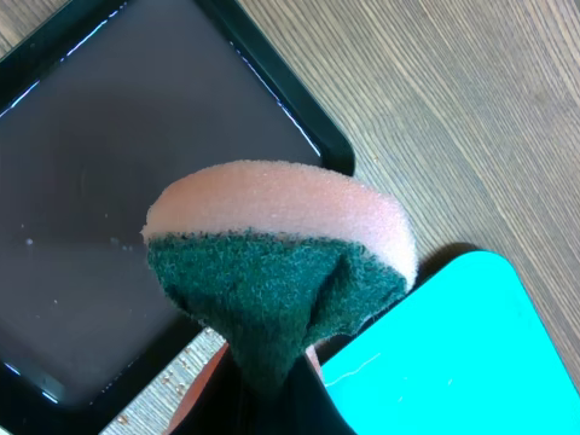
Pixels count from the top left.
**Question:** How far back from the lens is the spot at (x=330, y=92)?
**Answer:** 29.9 centimetres

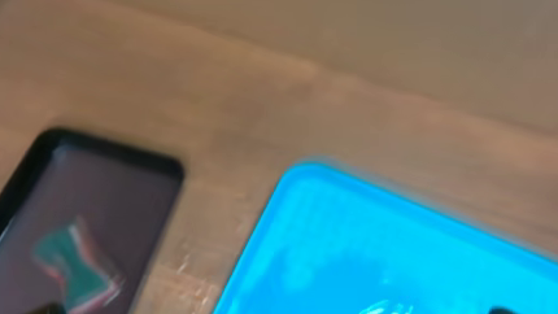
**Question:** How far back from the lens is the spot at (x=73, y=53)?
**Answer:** 62.7 centimetres

